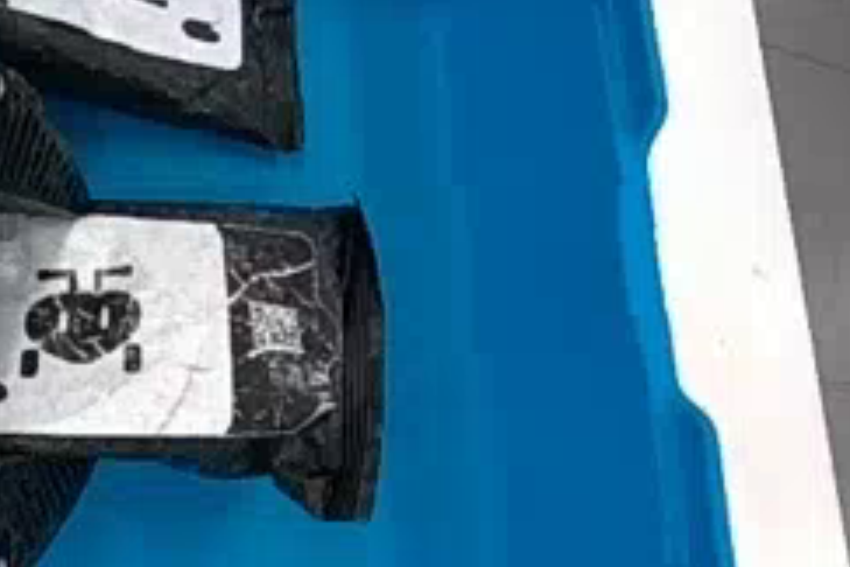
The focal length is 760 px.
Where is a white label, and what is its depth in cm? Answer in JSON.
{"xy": [75, 344], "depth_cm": 16.5}
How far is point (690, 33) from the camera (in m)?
0.359
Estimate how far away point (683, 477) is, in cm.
20.3
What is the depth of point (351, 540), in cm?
23.0
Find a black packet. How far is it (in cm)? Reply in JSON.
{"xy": [127, 1], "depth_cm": 19.9}
